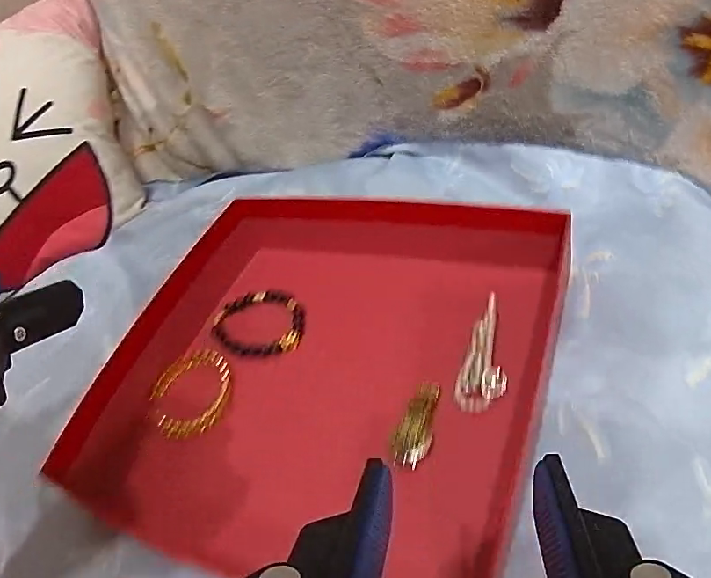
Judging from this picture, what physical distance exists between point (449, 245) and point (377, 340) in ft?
0.26

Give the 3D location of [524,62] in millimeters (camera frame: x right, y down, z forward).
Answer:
(105, -153, 326)

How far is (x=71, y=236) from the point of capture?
0.53 meters

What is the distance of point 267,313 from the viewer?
1.211 ft

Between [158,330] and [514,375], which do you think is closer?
[514,375]

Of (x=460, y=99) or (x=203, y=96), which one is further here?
(x=203, y=96)

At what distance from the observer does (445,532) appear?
0.757 feet

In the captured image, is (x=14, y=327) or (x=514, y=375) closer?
(x=14, y=327)

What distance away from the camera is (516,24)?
308 millimetres

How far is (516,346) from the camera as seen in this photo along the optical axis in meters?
0.30

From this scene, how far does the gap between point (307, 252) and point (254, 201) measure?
0.06m

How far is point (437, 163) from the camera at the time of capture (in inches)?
16.22

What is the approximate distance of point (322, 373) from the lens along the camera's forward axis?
1.050 feet

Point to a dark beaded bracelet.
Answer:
[261, 323]

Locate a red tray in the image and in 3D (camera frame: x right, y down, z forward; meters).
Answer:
[195, 279], at (-0.113, -0.008, 0.370)

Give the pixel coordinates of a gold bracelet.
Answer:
[191,395]

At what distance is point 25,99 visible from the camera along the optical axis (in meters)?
0.49

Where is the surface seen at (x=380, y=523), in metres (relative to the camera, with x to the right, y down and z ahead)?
(0.004, 0.047, 0.103)

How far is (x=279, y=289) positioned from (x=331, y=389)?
103 millimetres

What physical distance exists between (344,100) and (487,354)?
264 millimetres
